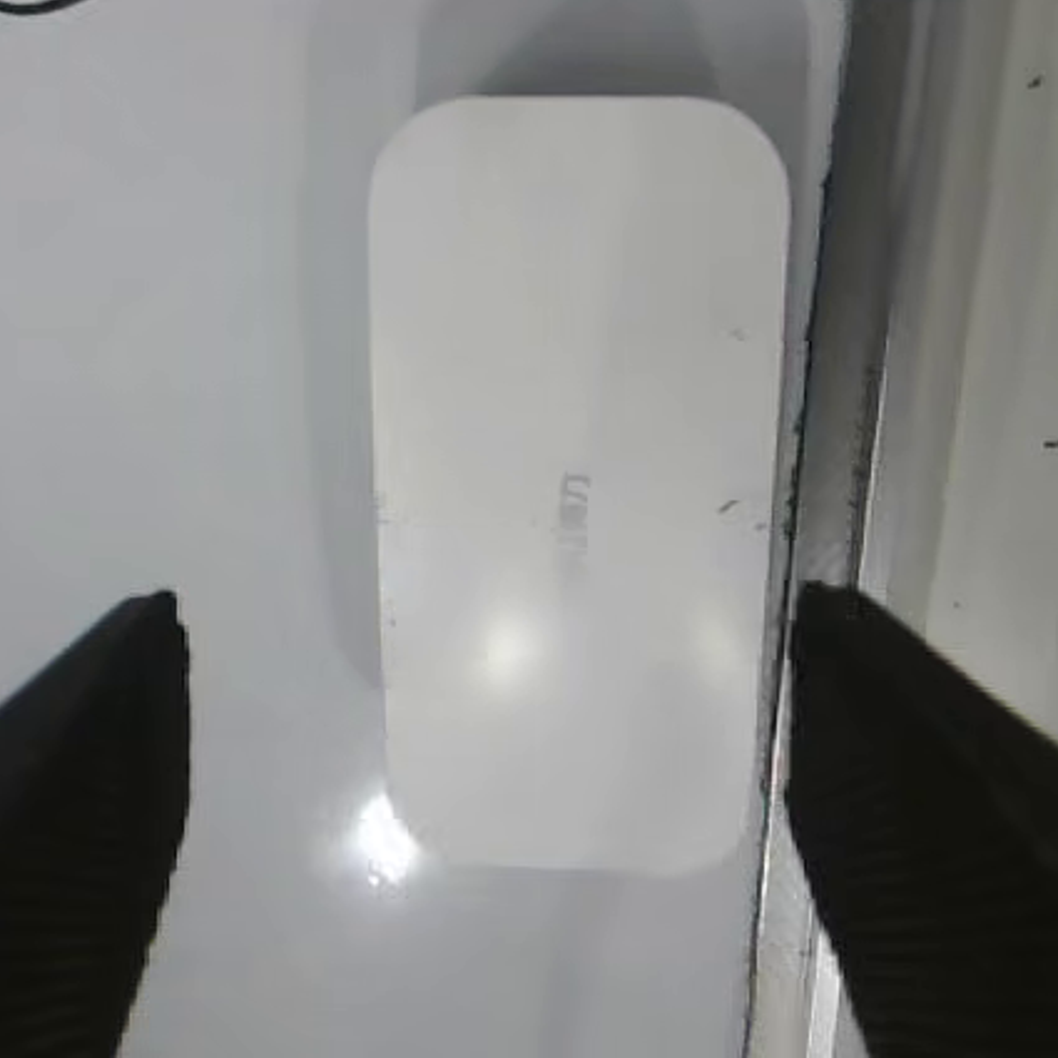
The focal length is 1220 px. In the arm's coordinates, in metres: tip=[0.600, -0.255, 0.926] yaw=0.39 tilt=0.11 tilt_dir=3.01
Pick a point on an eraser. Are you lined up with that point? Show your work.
Eraser: at (581, 474)
Spot straight below the gripper: (519, 411)
Gap right in the picture ≈ 0.010 m
Gap up in the picture ≈ -0.010 m
Picture right, in the arm's axes = (cos(yaw), sin(yaw)) = (cos(0.39), sin(0.39)) = (0.925, 0.380)
Picture up, in the arm's axes = (-sin(yaw), cos(yaw)) = (-0.380, 0.925)
Move = gap right * picture right + gap up * picture up = 0.010 * (0.925, 0.380) + (-0.010) * (-0.380, 0.925) = (0.013, -0.005) m
Goal = tip + move = (0.600, -0.255) + (0.013, -0.005) = (0.613, -0.260) m
Distance to move = sqrt(0.013^2 + (-0.005)^2) = 0.014 m
Lined up (within 0.02 m)? 0.014 < 0.02, so yes
